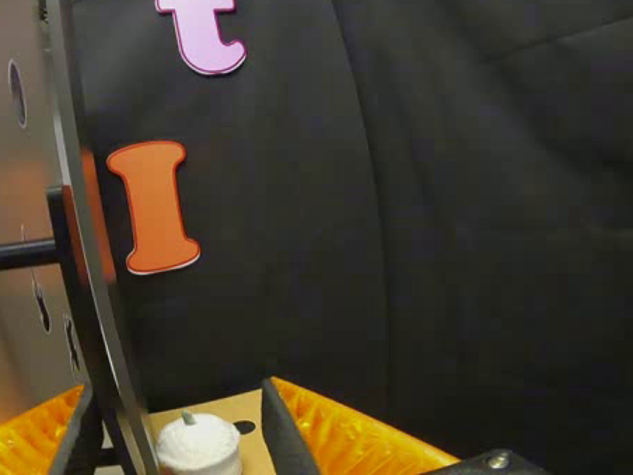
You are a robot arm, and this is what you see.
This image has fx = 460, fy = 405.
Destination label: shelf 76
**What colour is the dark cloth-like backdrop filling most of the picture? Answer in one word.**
Black

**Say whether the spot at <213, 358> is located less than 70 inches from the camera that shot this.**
Yes

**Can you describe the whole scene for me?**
A large dark sheet fills most of the view, with colourful letter cutouts near its left side. A metallic panel with a dark bar stands at the left, and a small white rounded object sits on a tan surface near the bottom. The gripper's orange-lined fingers reach in from the lower edge.

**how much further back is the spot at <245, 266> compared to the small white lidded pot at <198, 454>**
12.7 inches

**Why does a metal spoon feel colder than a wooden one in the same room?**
Metal conducts heat away from your hand faster than wood does, so it feels colder.

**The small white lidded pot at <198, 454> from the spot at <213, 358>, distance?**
12.6 inches

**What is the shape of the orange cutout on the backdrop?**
It is shaped like a capital letter I, with wide bars at the top and bottom.

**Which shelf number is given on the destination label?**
The label gives shelf number 76.

